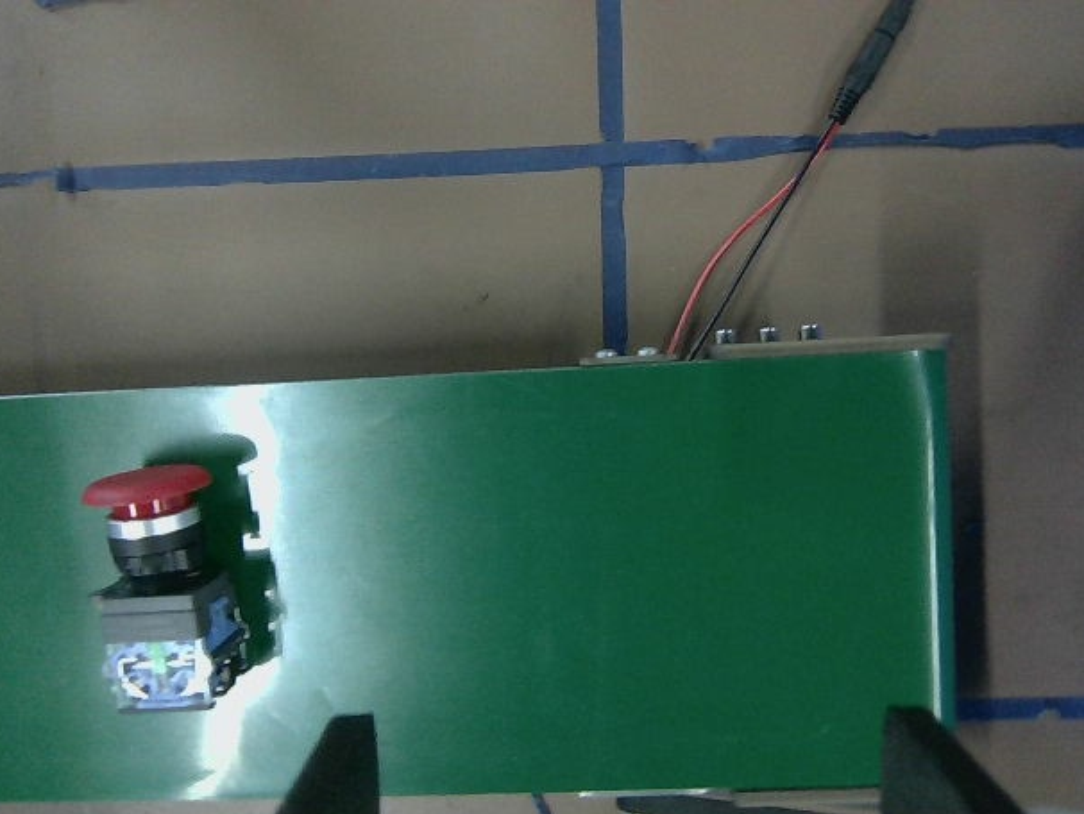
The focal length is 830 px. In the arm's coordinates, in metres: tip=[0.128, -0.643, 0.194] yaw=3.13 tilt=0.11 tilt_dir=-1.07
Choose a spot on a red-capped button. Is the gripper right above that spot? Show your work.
Red-capped button: at (160, 491)
Where the gripper would land: (619, 590)
Gap right in the picture ≈ -0.154 m
Gap up in the picture ≈ 0.038 m
Picture right, in the arm's axes = (cos(yaw), sin(yaw)) = (cos(3.13), sin(3.13)) = (-1.000, 0.012)
Picture up, in the arm's axes = (-sin(yaw), cos(yaw)) = (-0.012, -1.000)
Move = gap right × picture right + gap up × picture up = -0.154 × (-1.000, 0.012) + 0.038 × (-0.012, -1.000) = (0.154, -0.040) m
New position = tip + move = (0.128, -0.643) + (0.154, -0.040) = (0.282, -0.683) m
Length of the move = √(0.154² + (-0.040)²) = 0.159 m
Lined up (within 0.02 m)? 0.159 ≥ 0.02, so no
